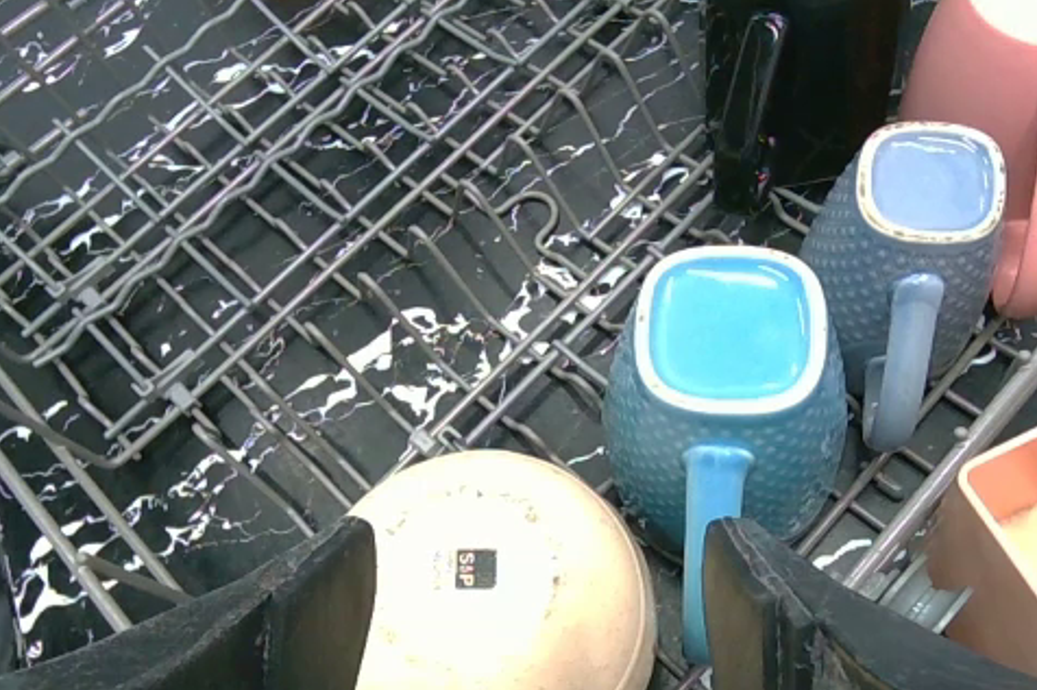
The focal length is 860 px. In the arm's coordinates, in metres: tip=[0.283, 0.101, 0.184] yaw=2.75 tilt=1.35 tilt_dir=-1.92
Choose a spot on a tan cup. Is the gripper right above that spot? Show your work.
Tan cup: at (513, 625)
Where the gripper would land: (603, 640)
Gap right in the image: about -0.021 m
Gap up in the image: about 0.001 m
Image right, in the arm's axes = (cos(yaw), sin(yaw)) = (cos(2.75), sin(2.75)) = (-0.924, 0.382)
Image up, in the arm's axes = (-sin(yaw), cos(yaw)) = (-0.382, -0.924)
Move = gap right * image right + gap up * image up = -0.021 * (-0.924, 0.382) + 0.001 * (-0.382, -0.924) = (0.019, -0.009) m
Goal = tip + move = (0.283, 0.101) + (0.019, -0.009) = (0.302, 0.092) m
Distance to move = sqrt(0.019^2 + (-0.009)^2) = 0.021 m
Lined up (within 0.02 m)? 0.021 >= 0.02, so no
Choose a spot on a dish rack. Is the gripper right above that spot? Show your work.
Dish rack: at (295, 220)
Where the gripper would land: (603, 640)
Gap right in the image: about -0.159 m
Gap up in the image: about 0.233 m
Image right, in the arm's axes = (cos(yaw), sin(yaw)) = (cos(2.75), sin(2.75)) = (-0.924, 0.382)
Image up, in the arm's axes = (-sin(yaw), cos(yaw)) = (-0.382, -0.924)
Move = gap right * image right + gap up * image up = -0.159 * (-0.924, 0.382) + 0.233 * (-0.382, -0.924) = (0.058, -0.276) m
Goal = tip + move = (0.283, 0.101) + (0.058, -0.276) = (0.341, -0.175) m
Distance to move = sqrt(0.058^2 + (-0.276)^2) = 0.282 m
Lined up (within 0.02 m)? 0.282 >= 0.02, so no
